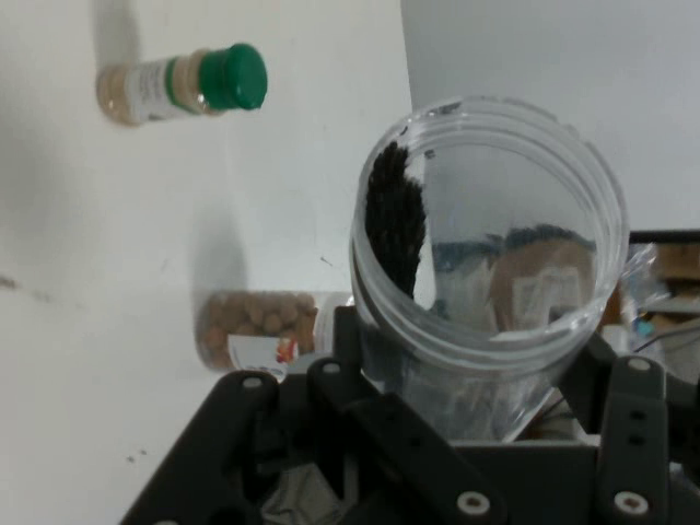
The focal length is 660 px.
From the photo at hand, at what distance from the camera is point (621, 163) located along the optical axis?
39.49 inches

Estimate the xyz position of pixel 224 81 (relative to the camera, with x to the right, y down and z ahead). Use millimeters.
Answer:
(-69, -99, 364)

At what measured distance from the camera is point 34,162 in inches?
14.50

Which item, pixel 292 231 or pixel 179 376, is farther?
pixel 292 231

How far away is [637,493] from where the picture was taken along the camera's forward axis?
0.098 m

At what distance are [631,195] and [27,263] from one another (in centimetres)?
91.1

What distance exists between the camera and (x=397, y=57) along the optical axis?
0.784 meters

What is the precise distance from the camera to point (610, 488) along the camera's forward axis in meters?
0.099

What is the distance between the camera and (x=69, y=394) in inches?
15.22

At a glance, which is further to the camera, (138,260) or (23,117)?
(138,260)

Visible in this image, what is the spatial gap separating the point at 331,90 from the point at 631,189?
0.590 metres

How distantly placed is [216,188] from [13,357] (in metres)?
0.194

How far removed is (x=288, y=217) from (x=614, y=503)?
1.639 feet

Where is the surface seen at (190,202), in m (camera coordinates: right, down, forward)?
(-0.114, -0.042, 0.474)

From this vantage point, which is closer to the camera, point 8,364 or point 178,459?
point 178,459

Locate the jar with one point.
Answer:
(492, 263)

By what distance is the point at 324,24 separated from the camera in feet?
2.087

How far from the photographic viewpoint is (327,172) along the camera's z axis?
2.100 feet
